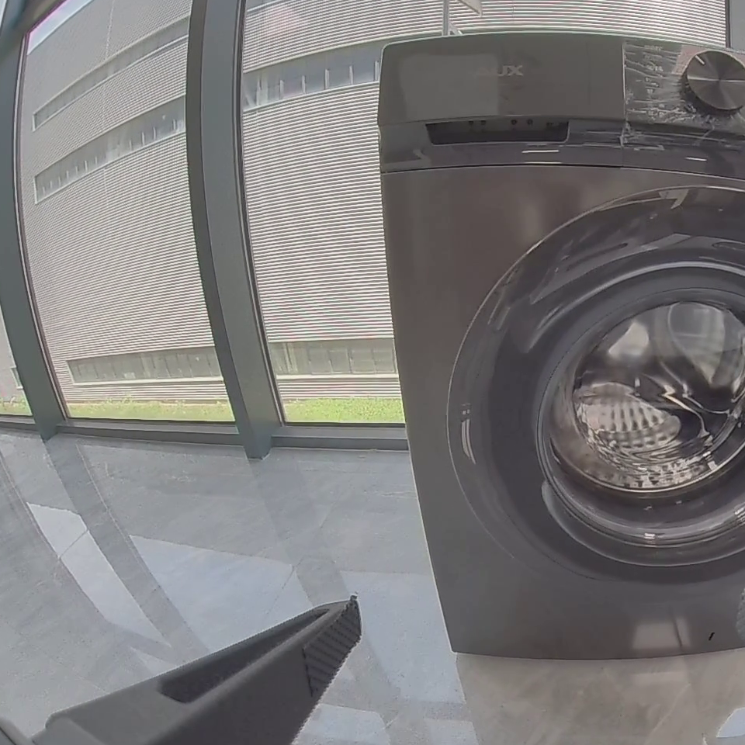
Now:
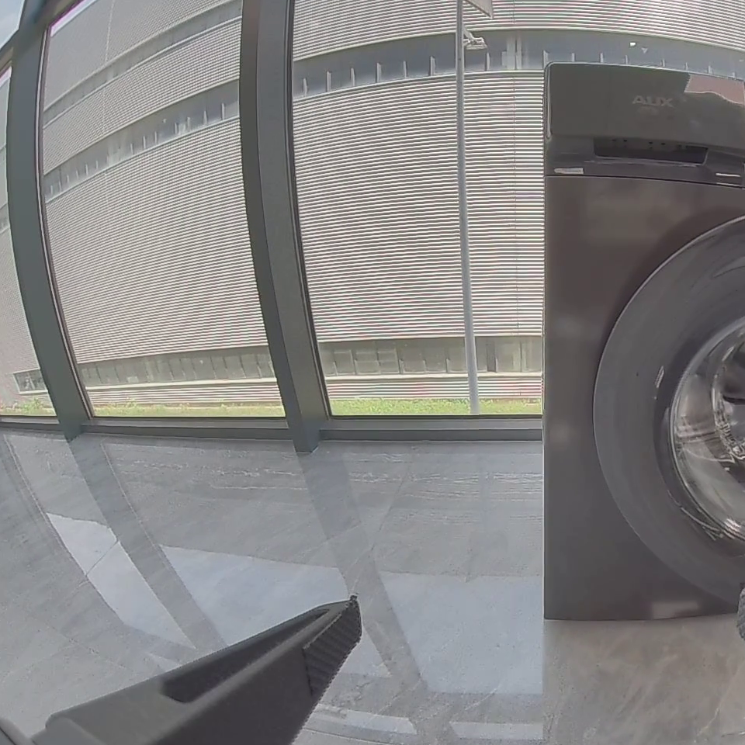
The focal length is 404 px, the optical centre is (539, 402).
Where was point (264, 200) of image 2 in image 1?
[210, 205]
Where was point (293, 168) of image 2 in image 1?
[243, 170]
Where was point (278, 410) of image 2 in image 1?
[230, 415]
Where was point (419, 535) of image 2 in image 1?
[349, 548]
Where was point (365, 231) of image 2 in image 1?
[311, 233]
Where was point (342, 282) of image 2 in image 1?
[291, 285]
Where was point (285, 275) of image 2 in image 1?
[233, 280]
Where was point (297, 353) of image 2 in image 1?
[245, 355]
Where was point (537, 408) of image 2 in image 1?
hidden
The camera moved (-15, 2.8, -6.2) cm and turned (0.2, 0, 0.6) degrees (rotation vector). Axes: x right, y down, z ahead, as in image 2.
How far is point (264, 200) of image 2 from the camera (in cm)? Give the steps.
Match in image 1: (210, 205)
Lens distortion: too large to triangulate
Estimated depth ≈ 91.7 cm
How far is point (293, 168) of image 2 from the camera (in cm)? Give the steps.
Match in image 1: (243, 170)
Lens distortion: too large to triangulate
Estimated depth ≈ 100.6 cm
